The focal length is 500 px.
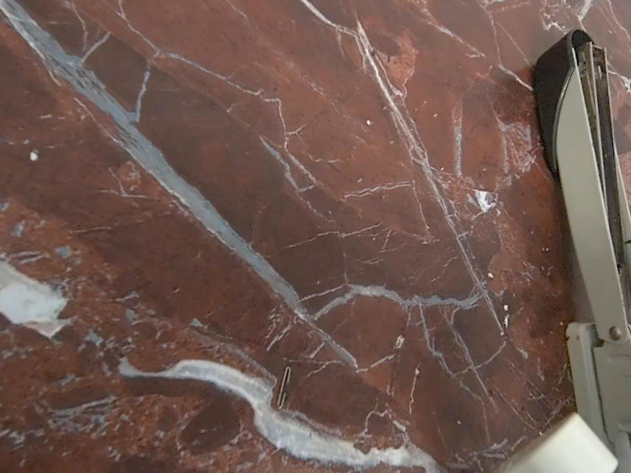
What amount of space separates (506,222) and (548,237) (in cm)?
2.9

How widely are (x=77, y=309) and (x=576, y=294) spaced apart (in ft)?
0.725

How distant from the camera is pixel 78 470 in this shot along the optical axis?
0.451 ft

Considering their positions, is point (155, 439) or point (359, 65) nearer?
point (155, 439)

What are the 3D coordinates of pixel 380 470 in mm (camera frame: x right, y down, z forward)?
(24, 78, 173)

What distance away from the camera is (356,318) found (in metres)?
0.183

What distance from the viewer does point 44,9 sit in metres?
0.160

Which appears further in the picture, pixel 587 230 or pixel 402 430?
pixel 587 230

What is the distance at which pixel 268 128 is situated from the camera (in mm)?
184

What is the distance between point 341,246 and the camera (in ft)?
0.612

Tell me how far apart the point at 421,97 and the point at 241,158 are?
92mm

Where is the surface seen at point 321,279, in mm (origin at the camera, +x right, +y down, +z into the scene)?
(3, 15, 180)

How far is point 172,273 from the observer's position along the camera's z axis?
0.159 meters

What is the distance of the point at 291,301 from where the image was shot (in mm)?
174

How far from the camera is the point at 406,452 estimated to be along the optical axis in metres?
0.179

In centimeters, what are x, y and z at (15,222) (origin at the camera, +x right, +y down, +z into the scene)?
(-8.1, -0.3, 14.5)

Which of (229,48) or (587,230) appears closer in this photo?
(229,48)

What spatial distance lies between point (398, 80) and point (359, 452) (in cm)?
14.4

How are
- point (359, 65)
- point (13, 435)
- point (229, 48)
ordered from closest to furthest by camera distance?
point (13, 435), point (229, 48), point (359, 65)

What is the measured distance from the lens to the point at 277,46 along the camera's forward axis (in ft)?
0.636

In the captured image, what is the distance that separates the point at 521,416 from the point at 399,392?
0.214ft

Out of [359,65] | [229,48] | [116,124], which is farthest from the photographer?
[359,65]

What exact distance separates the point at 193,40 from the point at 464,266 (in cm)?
13.5
